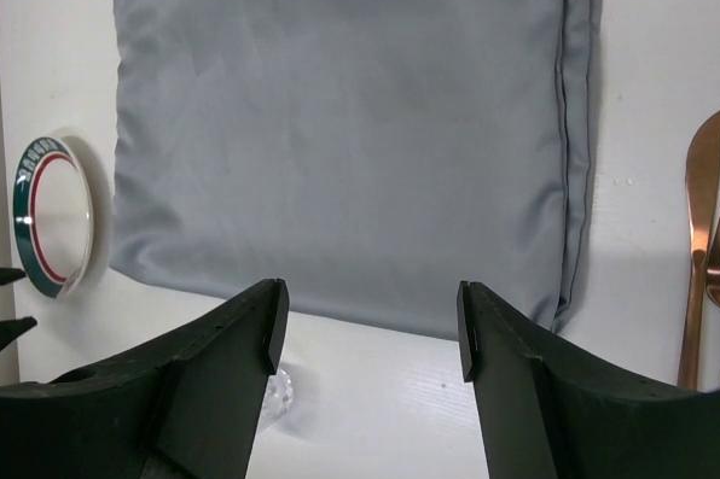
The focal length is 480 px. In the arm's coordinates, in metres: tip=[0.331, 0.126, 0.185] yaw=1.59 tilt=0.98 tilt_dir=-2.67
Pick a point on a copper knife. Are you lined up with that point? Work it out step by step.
Copper knife: at (698, 246)
Going straight down, the gripper lands at: (527, 257)
Gap right in the picture ≈ 0.086 m
Gap up in the picture ≈ 0.008 m
Picture right, in the arm's axes = (cos(yaw), sin(yaw)) = (cos(1.59), sin(1.59)) = (-0.019, 1.000)
Picture up, in the arm's axes = (-sin(yaw), cos(yaw)) = (-1.000, -0.019)
Move = gap right × picture right + gap up × picture up = 0.086 × (-0.019, 1.000) + 0.008 × (-1.000, -0.019) = (-0.010, 0.086) m
New position = tip + move = (0.331, 0.126) + (-0.010, 0.086) = (0.321, 0.212) m
Length of the move = √((-0.010)² + 0.086²) = 0.087 m
Lined up (within 0.02 m)? 0.087 ≥ 0.02, so no
